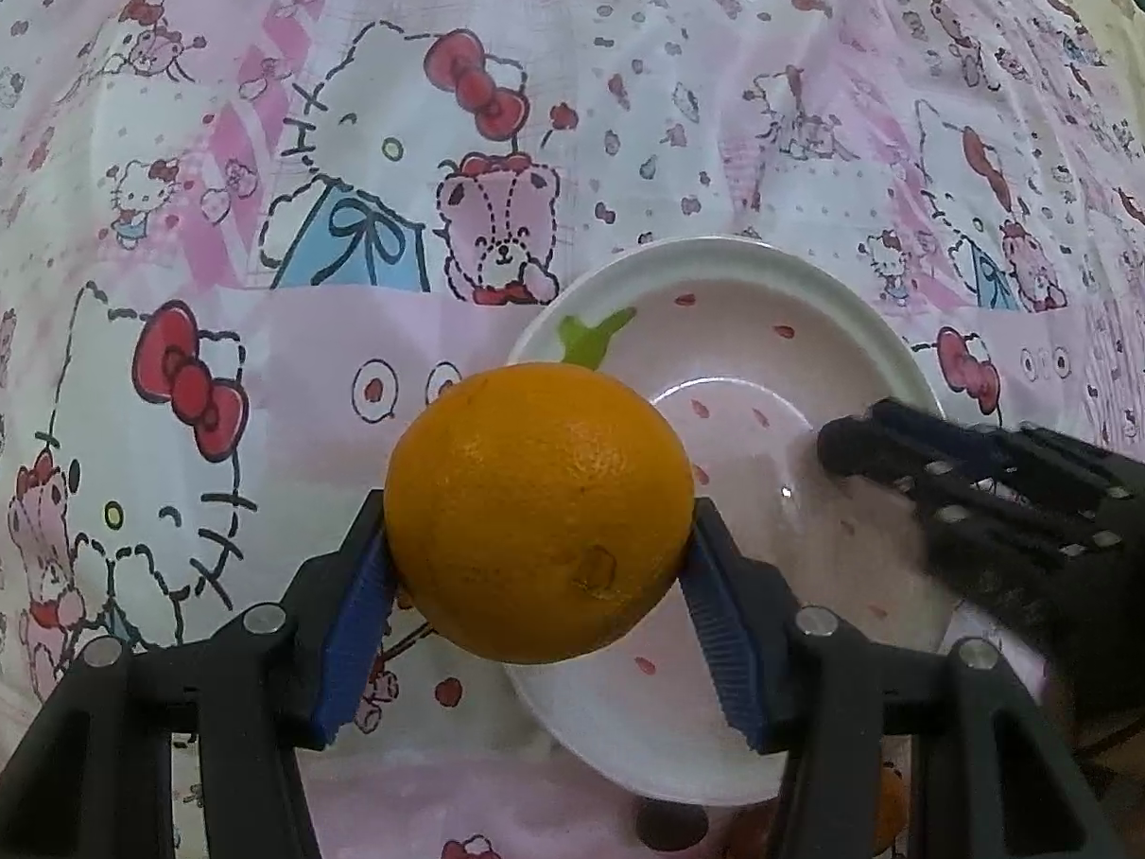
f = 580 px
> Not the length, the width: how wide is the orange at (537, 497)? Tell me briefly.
5.4 cm
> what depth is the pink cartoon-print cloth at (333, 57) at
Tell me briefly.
The depth is 20.9 cm.
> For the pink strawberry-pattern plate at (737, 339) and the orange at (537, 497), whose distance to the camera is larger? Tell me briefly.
The pink strawberry-pattern plate is further.
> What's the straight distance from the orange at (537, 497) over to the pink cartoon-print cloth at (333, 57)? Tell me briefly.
The distance is about 20.8 cm.
